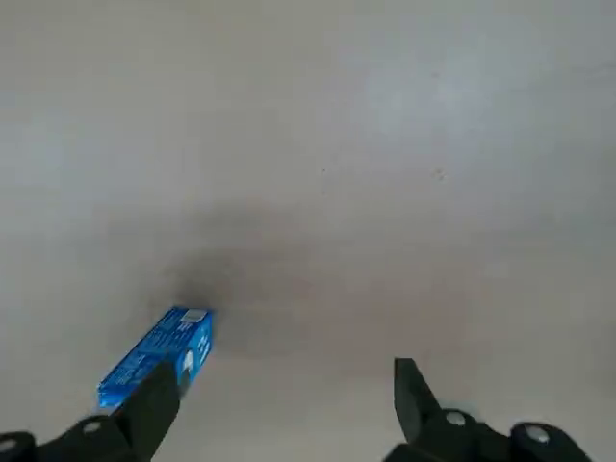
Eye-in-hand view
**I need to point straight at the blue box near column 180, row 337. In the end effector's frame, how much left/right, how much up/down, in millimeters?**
Move the gripper 138 millimeters left and 93 millimeters down.

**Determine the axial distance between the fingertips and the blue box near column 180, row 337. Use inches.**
Roughly 10.0 inches ahead of the tips.

